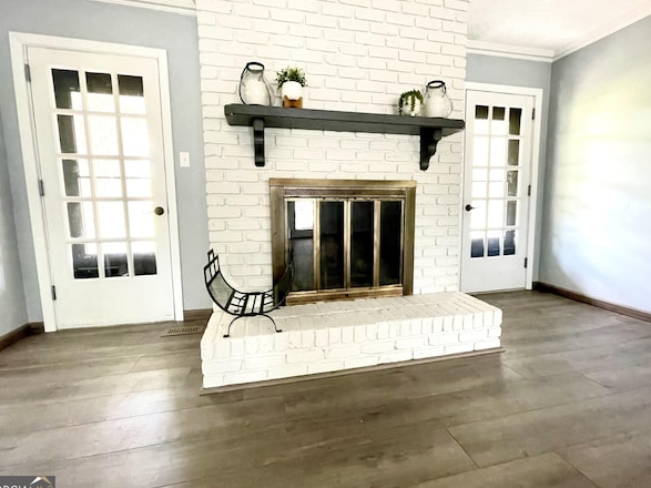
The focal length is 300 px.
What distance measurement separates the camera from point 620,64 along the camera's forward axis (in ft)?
7.94

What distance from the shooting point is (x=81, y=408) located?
4.81 ft

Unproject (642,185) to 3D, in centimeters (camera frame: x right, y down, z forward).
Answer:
(250, -46, 233)

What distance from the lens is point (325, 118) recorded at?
68.6 inches

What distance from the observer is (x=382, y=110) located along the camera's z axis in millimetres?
2040

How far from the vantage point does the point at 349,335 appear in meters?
1.74

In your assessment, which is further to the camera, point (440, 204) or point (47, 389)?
point (440, 204)

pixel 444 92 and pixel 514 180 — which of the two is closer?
pixel 444 92

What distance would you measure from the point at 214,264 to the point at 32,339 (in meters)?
1.44

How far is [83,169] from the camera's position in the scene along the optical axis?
7.35 ft

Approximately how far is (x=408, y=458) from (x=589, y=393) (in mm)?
1082

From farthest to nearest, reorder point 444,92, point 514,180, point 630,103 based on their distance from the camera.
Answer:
point 514,180, point 630,103, point 444,92

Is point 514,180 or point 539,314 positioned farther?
point 514,180

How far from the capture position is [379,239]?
216 centimetres

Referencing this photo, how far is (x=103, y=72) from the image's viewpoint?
2173 millimetres

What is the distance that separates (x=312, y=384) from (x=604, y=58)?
3.53m

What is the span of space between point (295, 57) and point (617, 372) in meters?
2.65

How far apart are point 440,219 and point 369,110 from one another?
940 millimetres

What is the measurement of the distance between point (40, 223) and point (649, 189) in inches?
179

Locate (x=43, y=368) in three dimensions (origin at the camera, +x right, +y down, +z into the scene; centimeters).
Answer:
(-163, 72, 181)

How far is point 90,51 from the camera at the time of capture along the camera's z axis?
212 cm

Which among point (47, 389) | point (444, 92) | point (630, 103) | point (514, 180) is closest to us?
point (47, 389)

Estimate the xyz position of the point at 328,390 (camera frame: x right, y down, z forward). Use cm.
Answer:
(2, 75, 158)
